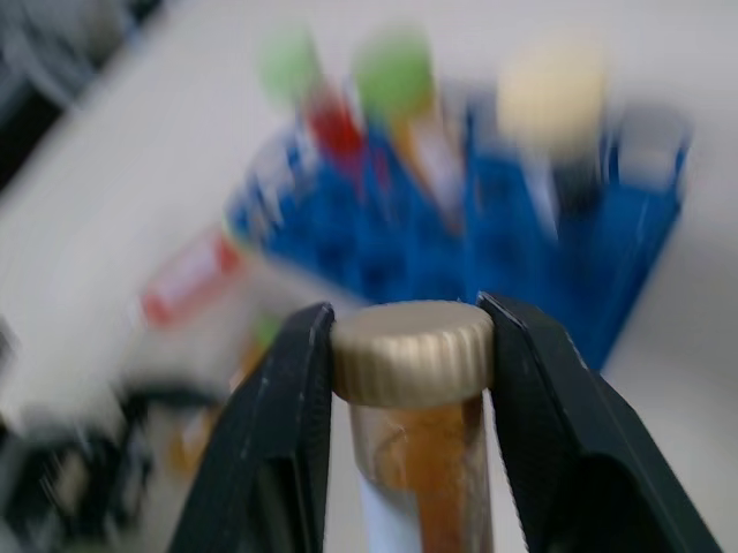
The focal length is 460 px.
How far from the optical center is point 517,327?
0.078 metres

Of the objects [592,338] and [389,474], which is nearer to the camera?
[389,474]

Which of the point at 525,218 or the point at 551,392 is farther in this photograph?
the point at 525,218

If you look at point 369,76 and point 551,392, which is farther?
point 369,76

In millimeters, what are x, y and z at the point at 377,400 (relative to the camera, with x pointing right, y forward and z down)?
(3, 80, 23)

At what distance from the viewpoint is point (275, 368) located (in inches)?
2.80

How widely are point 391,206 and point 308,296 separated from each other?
0.093m

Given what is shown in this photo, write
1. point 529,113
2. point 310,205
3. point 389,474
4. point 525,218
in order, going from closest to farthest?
1. point 389,474
2. point 529,113
3. point 525,218
4. point 310,205

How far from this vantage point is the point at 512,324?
0.080m

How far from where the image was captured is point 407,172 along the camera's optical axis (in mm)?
260

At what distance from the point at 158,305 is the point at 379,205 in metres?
0.192

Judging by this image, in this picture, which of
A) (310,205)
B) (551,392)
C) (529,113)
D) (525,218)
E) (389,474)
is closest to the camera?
(551,392)

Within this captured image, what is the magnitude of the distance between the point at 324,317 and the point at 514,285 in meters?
0.140

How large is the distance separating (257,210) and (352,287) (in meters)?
0.101

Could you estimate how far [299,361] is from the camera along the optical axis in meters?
0.073

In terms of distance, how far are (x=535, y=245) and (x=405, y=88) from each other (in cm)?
9.0

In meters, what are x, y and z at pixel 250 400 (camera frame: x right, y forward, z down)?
(-0.016, 0.065, 0.018)

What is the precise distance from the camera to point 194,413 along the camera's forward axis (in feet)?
0.748

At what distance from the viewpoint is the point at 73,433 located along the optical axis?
0.208m

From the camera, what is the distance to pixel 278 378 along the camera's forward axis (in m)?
0.069

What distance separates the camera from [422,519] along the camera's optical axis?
0.084 metres

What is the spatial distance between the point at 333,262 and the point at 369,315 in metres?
0.164

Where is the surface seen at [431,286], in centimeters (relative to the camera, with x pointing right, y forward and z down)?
(3.3, 22.4, 0.7)
